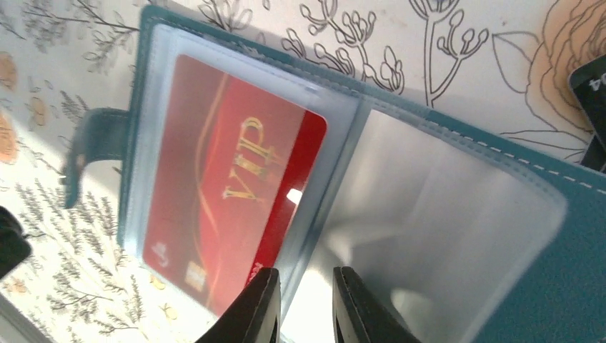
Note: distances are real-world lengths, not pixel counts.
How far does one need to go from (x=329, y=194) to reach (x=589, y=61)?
0.07m

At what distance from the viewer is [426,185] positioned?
85 millimetres

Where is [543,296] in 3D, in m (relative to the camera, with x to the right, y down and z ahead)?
(0.063, 0.032, 0.080)

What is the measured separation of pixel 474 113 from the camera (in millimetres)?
80

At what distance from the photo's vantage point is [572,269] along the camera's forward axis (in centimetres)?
7.7

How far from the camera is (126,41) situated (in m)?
0.12

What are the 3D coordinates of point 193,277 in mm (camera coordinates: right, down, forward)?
(-42, 39, 116)

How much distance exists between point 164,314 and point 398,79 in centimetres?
14.8

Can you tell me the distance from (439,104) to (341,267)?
5.4 cm

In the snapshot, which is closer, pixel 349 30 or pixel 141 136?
pixel 349 30

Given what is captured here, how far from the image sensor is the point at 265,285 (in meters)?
0.08

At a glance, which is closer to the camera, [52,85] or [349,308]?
[349,308]

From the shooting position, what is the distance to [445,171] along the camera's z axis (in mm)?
82

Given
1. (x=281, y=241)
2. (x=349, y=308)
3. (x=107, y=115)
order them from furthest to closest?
(x=107, y=115), (x=281, y=241), (x=349, y=308)

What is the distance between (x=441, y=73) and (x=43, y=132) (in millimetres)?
178

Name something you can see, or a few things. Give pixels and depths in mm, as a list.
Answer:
- card holder (572,286): 77 mm
- red VIP card (221,186): 100 mm

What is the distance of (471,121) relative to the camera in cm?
8.1

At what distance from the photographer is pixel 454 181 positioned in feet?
0.27
